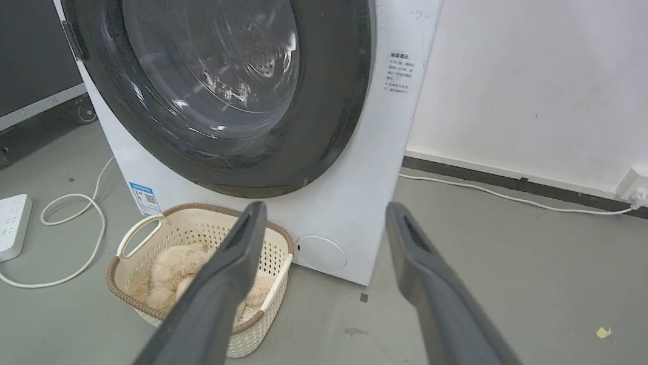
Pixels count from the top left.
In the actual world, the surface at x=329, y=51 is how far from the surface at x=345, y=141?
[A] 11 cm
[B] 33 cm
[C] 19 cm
A
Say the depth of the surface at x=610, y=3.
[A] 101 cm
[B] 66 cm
B
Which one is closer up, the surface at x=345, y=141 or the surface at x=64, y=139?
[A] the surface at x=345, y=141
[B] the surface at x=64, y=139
A
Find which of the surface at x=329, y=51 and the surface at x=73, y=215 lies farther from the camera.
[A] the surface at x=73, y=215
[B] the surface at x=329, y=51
A
